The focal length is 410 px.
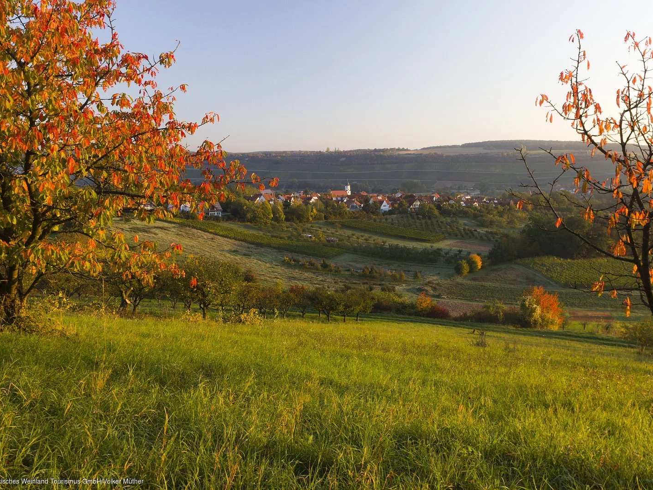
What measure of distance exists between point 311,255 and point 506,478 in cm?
6421

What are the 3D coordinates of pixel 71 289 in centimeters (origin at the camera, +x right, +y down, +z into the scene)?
(-1672, 289, 2767)

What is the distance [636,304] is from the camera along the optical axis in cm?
483

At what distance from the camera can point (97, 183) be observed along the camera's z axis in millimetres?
6241

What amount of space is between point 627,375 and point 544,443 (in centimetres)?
701

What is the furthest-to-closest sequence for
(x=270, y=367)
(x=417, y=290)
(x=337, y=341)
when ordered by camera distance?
1. (x=417, y=290)
2. (x=337, y=341)
3. (x=270, y=367)

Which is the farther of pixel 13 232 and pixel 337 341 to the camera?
pixel 337 341

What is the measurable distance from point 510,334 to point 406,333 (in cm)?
1201

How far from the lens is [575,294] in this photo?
53968 millimetres

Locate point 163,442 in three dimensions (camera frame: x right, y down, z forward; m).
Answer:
(-1.12, 1.36, 2.89)

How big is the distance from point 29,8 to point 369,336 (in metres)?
10.8

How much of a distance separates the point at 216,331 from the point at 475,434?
7284mm

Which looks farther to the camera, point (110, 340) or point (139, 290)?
point (139, 290)

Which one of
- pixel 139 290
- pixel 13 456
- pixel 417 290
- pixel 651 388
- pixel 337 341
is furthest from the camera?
pixel 417 290

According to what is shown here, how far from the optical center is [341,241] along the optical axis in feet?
248

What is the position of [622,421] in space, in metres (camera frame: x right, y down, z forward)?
(2.98, 1.78, 4.07)

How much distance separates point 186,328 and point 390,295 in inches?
1569

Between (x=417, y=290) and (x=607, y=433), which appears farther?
(x=417, y=290)

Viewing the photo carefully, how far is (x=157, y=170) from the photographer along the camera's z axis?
6.40 meters

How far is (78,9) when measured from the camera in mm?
6317

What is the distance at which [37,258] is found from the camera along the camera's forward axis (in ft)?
17.2

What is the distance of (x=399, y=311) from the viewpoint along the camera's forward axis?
150ft

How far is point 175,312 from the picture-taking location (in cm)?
2521
